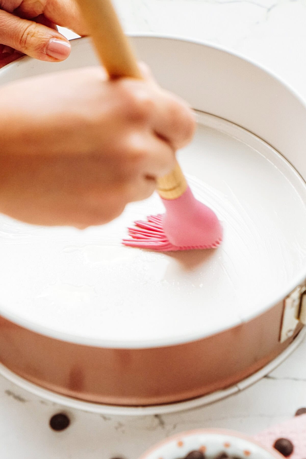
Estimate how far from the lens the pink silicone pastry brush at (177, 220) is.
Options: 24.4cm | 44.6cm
44.6cm
